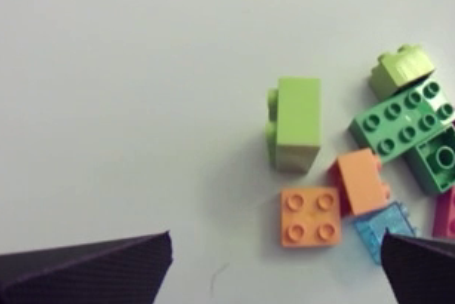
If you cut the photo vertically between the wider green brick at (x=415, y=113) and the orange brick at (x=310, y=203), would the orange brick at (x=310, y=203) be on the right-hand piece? no
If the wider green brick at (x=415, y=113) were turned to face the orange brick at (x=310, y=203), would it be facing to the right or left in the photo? left
